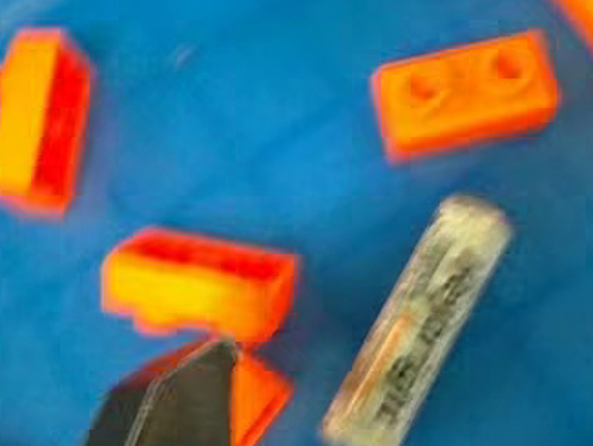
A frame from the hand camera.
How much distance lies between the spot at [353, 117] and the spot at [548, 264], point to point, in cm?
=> 5.1 cm
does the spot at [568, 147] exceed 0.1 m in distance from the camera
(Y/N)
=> Y
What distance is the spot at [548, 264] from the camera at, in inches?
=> 5.4 in
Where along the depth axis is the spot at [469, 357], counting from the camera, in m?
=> 0.134 m
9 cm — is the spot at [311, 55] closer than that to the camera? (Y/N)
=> N
